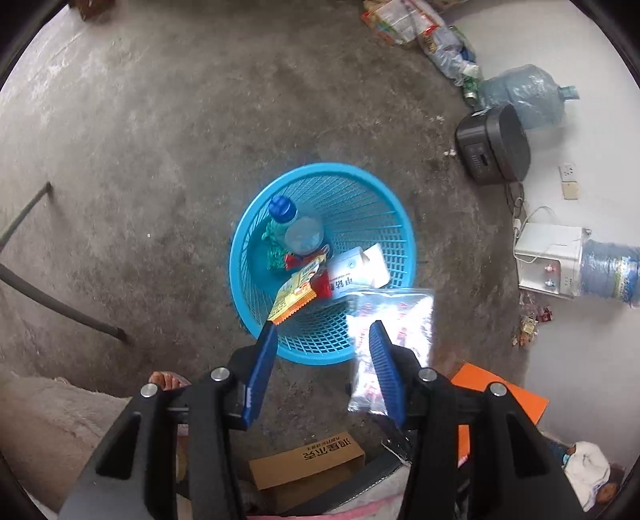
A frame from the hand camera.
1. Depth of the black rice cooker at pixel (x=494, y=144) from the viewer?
Estimated at 49.5 centimeters.
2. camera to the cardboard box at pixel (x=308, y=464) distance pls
Roughly 51.4 centimeters.
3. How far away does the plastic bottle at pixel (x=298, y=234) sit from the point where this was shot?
I'd estimate 34.6 centimeters.
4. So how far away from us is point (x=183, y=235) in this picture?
Close to 40.2 centimeters.
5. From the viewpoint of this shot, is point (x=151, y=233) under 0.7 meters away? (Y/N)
Y
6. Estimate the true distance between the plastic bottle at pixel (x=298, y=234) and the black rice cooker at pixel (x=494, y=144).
They're about 61.7 centimeters apart.
